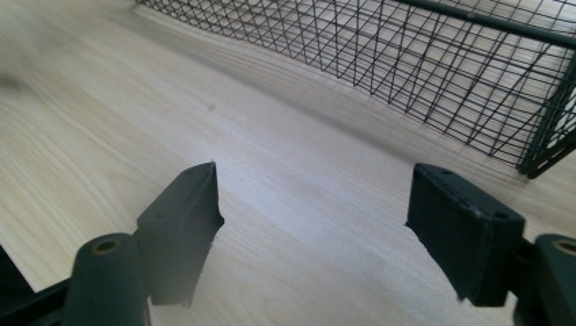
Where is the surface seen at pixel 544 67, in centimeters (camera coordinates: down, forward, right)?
(-6.2, 18.9, 16.6)

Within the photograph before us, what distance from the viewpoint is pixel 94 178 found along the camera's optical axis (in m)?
0.198

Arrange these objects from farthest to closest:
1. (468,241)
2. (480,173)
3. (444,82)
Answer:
(444,82)
(480,173)
(468,241)

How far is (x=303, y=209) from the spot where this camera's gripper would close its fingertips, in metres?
0.057

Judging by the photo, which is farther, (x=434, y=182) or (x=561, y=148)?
(x=561, y=148)

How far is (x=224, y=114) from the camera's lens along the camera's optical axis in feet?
0.685

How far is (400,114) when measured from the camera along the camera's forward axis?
188mm

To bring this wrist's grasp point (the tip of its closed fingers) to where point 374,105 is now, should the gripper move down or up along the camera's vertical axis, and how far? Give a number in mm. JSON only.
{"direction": "up", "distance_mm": 44}

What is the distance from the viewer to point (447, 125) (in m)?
0.178

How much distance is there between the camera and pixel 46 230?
184 millimetres

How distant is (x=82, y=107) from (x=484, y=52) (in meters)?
0.304

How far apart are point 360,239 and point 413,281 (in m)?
0.031

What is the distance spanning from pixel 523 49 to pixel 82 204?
312mm

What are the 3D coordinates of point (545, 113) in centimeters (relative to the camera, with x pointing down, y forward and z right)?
(-2.9, 17.3, 15.2)

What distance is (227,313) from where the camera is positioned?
145 millimetres

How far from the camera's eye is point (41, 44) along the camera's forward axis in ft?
0.949

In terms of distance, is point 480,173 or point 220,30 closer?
point 480,173

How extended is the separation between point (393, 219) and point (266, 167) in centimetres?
7.8

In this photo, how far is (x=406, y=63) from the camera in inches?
8.16

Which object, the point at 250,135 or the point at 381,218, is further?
the point at 250,135

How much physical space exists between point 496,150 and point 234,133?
15.8 centimetres

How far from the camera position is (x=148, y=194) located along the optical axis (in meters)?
0.185

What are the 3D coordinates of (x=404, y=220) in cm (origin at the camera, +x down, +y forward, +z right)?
(3.1, 15.5, 6.1)

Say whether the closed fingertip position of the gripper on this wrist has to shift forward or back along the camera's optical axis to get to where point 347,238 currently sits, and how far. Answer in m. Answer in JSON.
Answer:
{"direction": "forward", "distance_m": 0.043}

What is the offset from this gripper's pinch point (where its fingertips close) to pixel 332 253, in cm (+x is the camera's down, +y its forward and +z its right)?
(4.0, 4.0, 1.4)

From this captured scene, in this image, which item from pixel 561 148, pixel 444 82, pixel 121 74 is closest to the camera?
pixel 561 148
